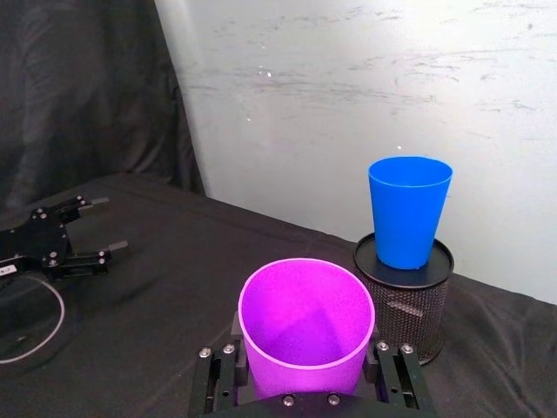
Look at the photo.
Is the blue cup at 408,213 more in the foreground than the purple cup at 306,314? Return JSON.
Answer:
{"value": false}
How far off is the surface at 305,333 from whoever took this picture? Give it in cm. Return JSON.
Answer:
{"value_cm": 16.8}
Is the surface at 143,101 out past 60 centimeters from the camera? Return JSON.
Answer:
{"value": true}
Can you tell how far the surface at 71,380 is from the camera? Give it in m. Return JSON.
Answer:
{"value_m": 0.334}
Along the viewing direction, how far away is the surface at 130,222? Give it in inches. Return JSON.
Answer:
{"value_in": 24.1}
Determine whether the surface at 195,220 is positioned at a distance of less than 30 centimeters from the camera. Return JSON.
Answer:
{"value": false}
